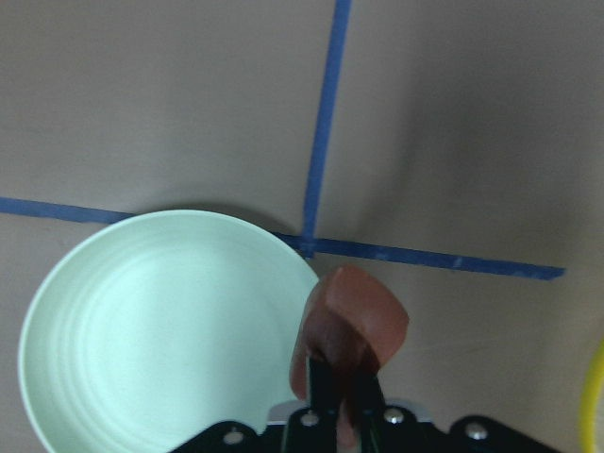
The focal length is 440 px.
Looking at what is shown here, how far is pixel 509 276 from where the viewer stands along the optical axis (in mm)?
311

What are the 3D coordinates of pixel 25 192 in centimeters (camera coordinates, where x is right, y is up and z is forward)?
(-18.4, 2.3, 28.4)

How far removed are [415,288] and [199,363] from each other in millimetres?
158

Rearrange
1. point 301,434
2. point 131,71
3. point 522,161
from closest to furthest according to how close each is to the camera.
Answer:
1. point 301,434
2. point 131,71
3. point 522,161

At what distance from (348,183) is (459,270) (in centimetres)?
9.9

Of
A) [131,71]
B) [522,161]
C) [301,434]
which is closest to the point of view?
[301,434]

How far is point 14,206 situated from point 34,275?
0.05 meters

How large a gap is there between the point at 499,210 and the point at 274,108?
0.17 m

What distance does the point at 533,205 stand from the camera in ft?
0.99

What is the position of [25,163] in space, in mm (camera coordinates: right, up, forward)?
(-182, 41, 281)

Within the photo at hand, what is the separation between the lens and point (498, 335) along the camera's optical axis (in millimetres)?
318

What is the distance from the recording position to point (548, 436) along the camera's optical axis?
335 millimetres

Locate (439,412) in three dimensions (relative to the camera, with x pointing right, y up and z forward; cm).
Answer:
(9.6, -13.7, 32.6)

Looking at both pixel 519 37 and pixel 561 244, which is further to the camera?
pixel 561 244

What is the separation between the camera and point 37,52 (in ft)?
0.88

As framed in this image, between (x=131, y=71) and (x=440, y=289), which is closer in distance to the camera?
(x=131, y=71)

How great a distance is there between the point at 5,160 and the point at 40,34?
0.08 m

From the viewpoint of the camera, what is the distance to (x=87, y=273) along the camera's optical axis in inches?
10.79

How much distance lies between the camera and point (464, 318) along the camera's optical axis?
31.4 cm

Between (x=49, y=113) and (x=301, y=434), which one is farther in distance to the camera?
(x=49, y=113)

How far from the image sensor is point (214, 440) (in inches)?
4.26

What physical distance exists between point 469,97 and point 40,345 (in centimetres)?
31.6

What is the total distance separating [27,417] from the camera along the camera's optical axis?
30.9 centimetres
